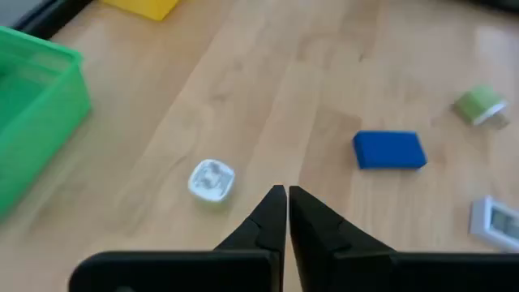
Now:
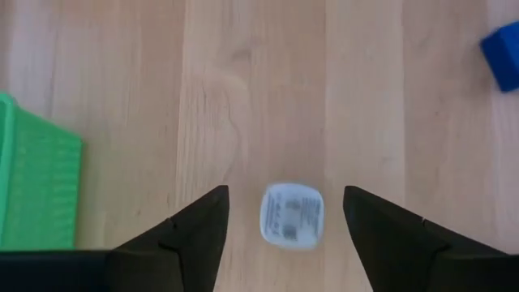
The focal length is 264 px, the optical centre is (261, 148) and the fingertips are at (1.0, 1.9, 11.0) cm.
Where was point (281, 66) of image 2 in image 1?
[239, 112]
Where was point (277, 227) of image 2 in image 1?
[201, 181]
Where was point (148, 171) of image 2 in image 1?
[126, 140]
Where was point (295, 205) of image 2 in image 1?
[217, 171]
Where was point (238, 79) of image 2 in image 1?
[210, 109]
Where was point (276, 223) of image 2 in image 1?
[201, 178]
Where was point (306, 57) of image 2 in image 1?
[255, 112]
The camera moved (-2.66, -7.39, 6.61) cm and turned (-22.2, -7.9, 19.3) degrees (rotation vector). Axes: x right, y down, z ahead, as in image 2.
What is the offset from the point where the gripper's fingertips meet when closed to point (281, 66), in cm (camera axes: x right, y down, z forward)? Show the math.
Same point in image 1: (239, 112)
Lens distortion: small
Corrected for the turn = (239, 112) rotated by (22.2, 7.9, -19.3) degrees = (244, 3)
Disparity in y = 3 - 66 = -63 px
Pixels from centre = 3 - 148 = -145 px
Depth = (focal length * move down - pixels from centre * move ahead) / disparity = (264 * (-7.39) - (-145) * 6.61) / (-63) = (-1950.96 - (-958.45)) / (-63) = -992.51 / (-63) = 15.8 cm
Right of the camera = (x - centre x) * depth / focal length = (281 - 261) * 15.8 / 264 = 1.2 cm
Down from the camera = (y - centre y) * depth / focal length = (66 - 148) * 15.8 / 264 = -4.9 cm
From the fingertips = (right, down, depth) - fingertips = (1.2, -4.9, 15.8) - (1.0, 1.9, 11.0) = (0.2, -6.8, 4.8) cm
Would the fingertips close on that exact spot? no
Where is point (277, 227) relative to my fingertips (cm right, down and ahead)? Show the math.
Same point in image 1: (201, 181)
Lens distortion: small
Corrected for the turn = (201, 181) rotated by (22.2, 7.9, -19.3) degrees = (234, 91)
Disparity in y = 91 - 227 = -136 px
Pixels from centre = 91 - 148 = -57 px
Depth = (focal length * move down - pixels from centre * move ahead) / disparity = (264 * (-7.39) - (-57) * 6.61) / (-136) = (-1950.96 - (-376.77)) / (-136) = -1574.19 / (-136) = 11.6 cm
Right of the camera = (x - centre x) * depth / focal length = (277 - 261) * 11.6 / 264 = 0.7 cm
Down from the camera = (y - centre y) * depth / focal length = (227 - 148) * 11.6 / 264 = 3.5 cm
From the fingertips = (right, down, depth) - fingertips = (0.7, 3.5, 11.6) - (1.0, 1.9, 11.0) = (-0.3, 1.6, 0.6) cm
Would the fingertips close on that exact spot? maybe
